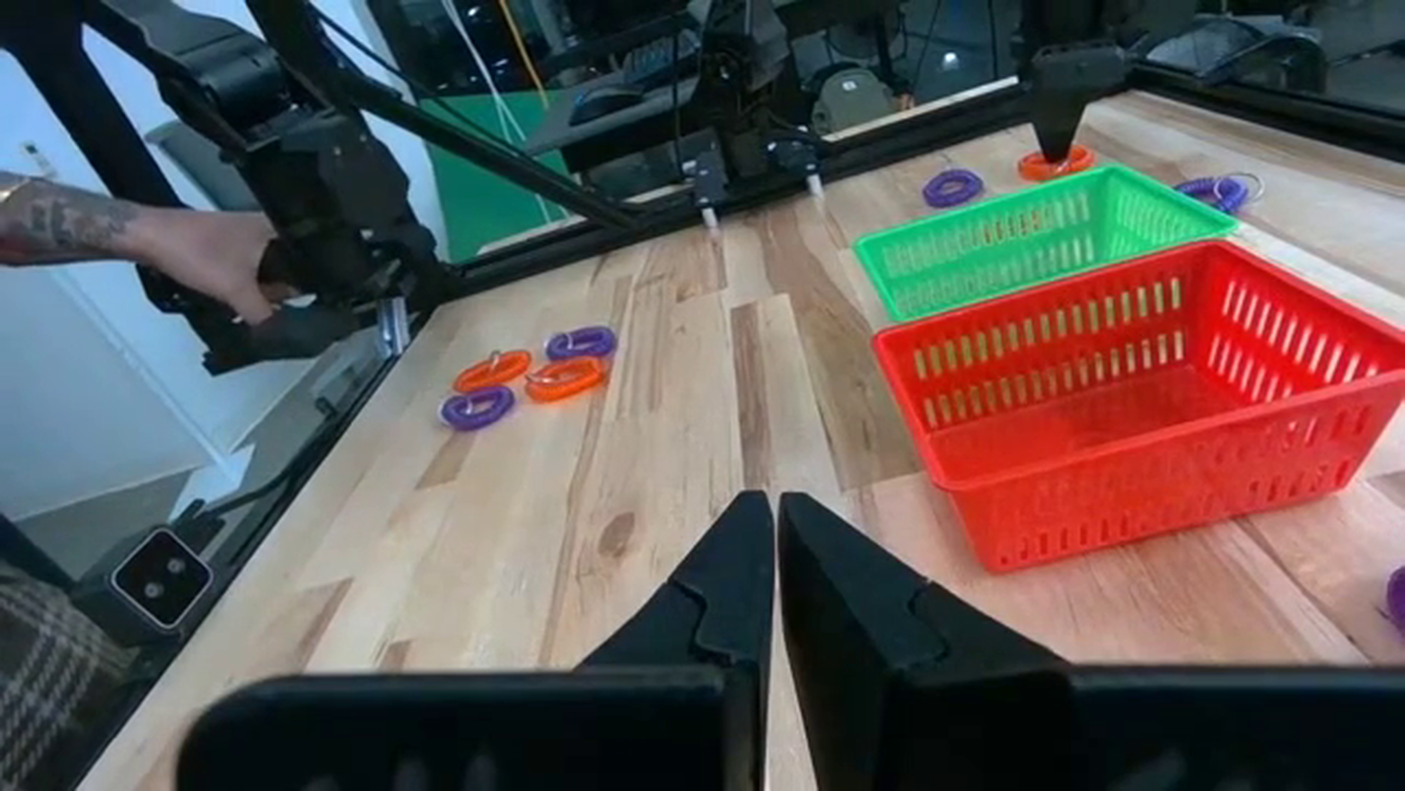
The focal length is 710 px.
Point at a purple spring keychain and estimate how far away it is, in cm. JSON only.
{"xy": [470, 409], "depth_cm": 51.6}
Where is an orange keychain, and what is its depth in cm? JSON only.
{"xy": [567, 376], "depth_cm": 51.5}
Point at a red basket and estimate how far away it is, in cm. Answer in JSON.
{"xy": [1153, 396], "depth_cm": 31.8}
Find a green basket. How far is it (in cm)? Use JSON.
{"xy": [1105, 216], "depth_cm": 39.4}
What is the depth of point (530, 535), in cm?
37.8
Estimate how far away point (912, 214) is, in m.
0.579
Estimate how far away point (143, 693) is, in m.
0.362
